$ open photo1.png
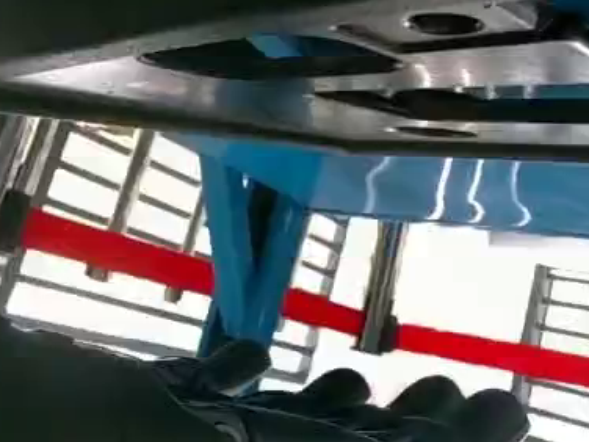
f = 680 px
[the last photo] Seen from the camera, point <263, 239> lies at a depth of 510mm.
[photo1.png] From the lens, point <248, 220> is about 494mm away.
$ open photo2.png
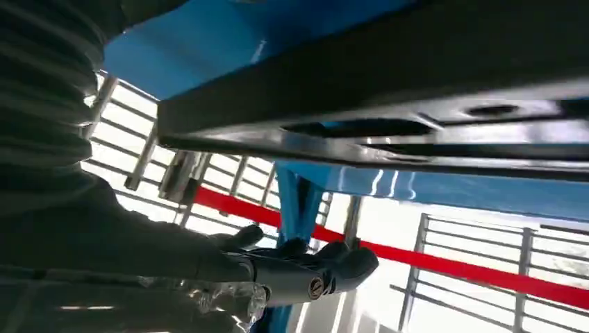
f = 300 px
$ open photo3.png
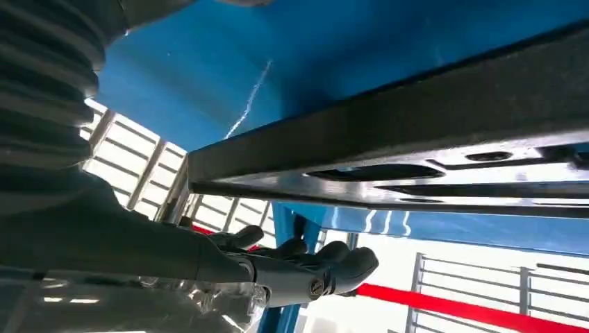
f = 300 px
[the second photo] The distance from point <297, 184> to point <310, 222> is 67mm.
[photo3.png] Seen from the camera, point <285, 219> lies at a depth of 438mm.
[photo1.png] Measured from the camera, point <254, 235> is 509mm away.
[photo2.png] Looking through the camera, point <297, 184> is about 468mm away.
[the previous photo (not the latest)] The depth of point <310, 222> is 485mm.
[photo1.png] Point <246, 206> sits 488mm from the camera.
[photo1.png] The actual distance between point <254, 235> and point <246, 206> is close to 30mm.
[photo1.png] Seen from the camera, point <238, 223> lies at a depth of 482mm.
